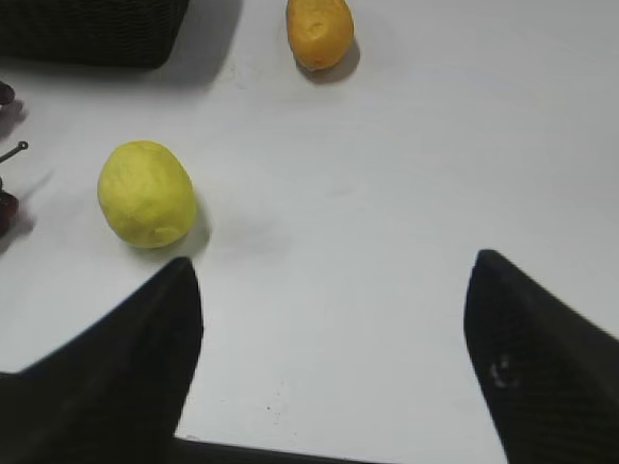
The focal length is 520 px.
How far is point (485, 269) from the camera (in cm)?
10.9
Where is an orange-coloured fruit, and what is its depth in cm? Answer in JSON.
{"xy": [319, 21], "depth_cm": 45.2}
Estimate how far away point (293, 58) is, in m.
0.493
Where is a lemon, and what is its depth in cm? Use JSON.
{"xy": [145, 194], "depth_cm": 32.7}
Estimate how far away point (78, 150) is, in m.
0.418
